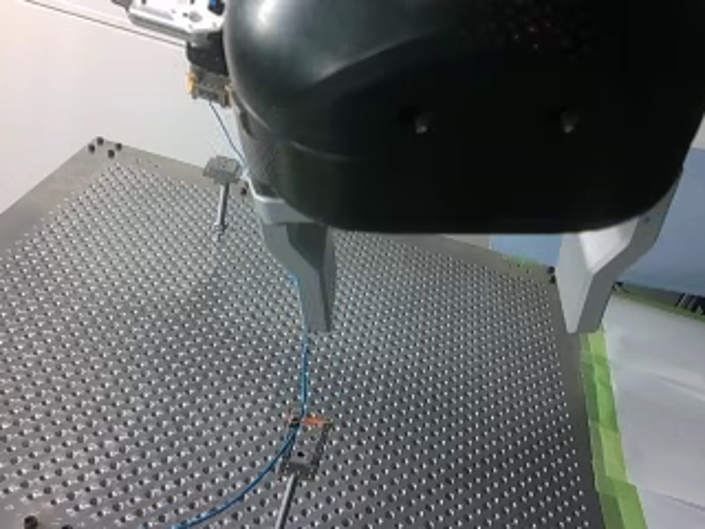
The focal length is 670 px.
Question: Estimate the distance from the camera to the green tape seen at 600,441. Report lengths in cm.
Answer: 79.6 cm

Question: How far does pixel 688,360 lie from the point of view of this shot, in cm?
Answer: 99.7 cm

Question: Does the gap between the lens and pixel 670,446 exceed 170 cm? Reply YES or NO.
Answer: NO

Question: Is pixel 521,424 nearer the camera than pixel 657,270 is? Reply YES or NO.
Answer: YES

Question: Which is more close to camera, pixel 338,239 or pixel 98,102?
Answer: pixel 338,239

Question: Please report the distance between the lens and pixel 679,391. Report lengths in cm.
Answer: 92.7 cm

